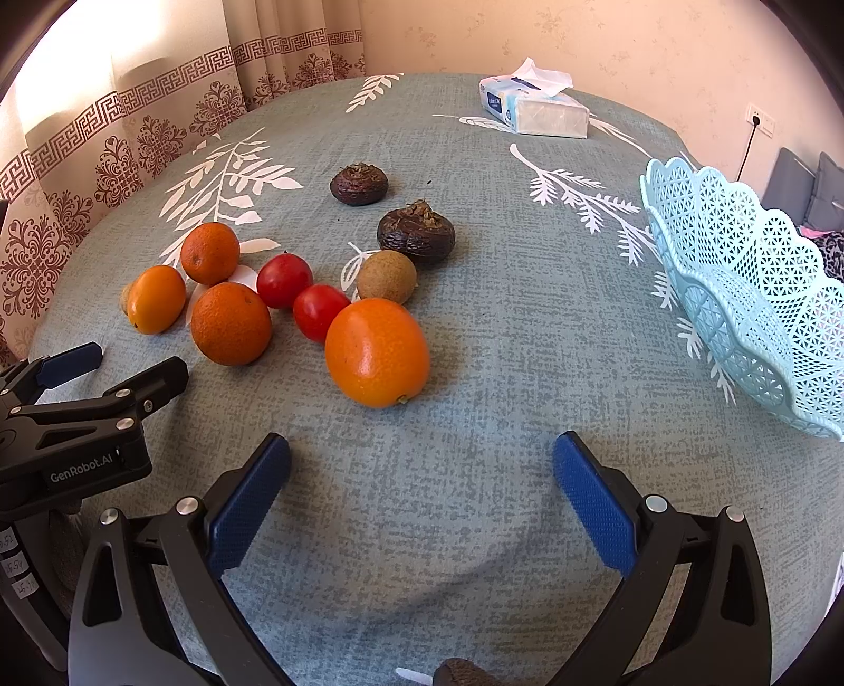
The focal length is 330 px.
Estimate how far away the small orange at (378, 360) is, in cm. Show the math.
True size ≈ 3.8 cm
Opposite edges: (358, 300), (393, 404)
Size in the image = sqrt((393 - 358)^2 + (404 - 300)^2) = 110 px
Depth = focal length * true size / size in the image = 330 * 3.8 / 110 = 11.4 cm
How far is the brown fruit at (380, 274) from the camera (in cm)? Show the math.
True size ≈ 2.5 cm
Opposite edges: (360, 271), (416, 280)
Size in the image = sqrt((416 - 360)^2 + (280 - 271)^2) = 57 px
Depth = focal length * true size / size in the image = 330 * 2.5 / 57 = 14.5 cm
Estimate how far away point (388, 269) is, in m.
0.14
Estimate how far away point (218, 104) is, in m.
0.40
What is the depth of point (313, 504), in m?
0.10
